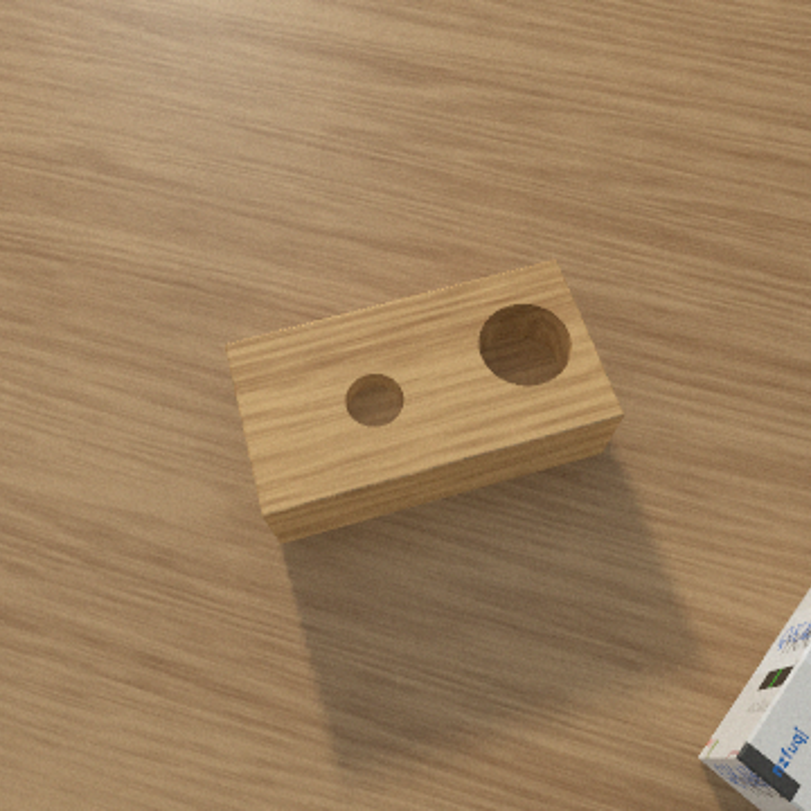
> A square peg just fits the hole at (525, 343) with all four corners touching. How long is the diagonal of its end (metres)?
0.029 m
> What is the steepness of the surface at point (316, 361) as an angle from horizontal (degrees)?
0 deg
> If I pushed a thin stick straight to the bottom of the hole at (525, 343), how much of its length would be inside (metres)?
0.022 m
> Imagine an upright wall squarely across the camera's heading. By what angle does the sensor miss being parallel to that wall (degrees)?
66 deg
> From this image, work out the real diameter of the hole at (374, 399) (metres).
0.018 m
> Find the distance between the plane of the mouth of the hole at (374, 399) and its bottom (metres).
0.009 m
